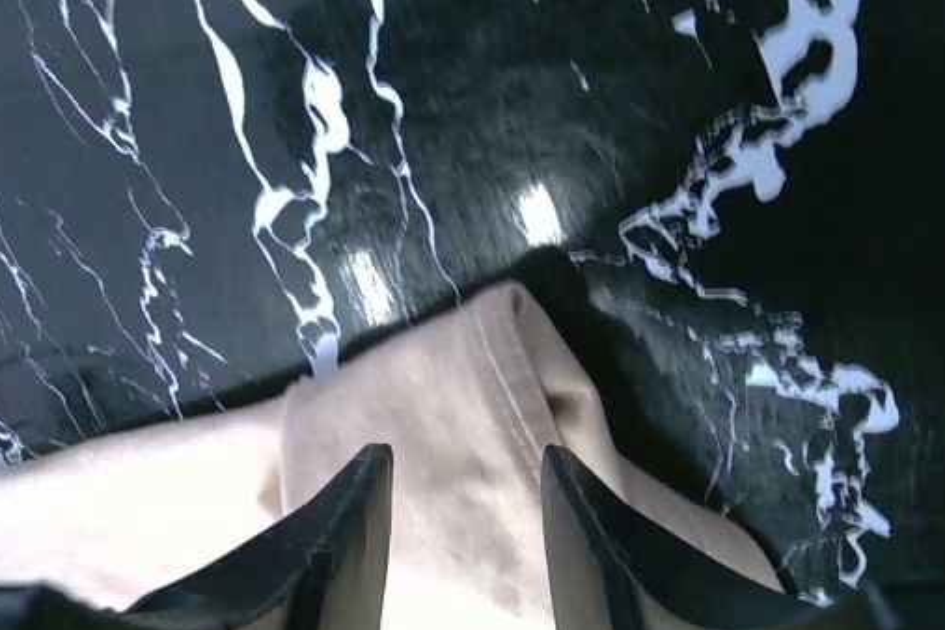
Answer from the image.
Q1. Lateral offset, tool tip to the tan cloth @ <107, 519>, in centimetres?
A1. left: 14.3 centimetres

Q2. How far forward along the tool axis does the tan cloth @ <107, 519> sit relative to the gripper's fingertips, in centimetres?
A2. roughly 5.7 centimetres

